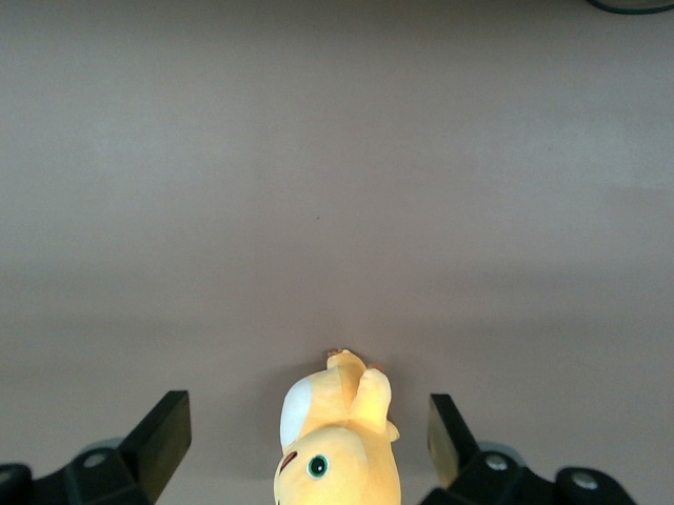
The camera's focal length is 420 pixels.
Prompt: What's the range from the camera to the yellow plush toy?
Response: 40.9 cm

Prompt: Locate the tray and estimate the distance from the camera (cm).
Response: no tray in this image

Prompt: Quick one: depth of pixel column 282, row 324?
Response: 54.9 cm

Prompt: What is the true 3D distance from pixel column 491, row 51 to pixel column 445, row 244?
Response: 24.0 cm

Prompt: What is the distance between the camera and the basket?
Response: no basket visible

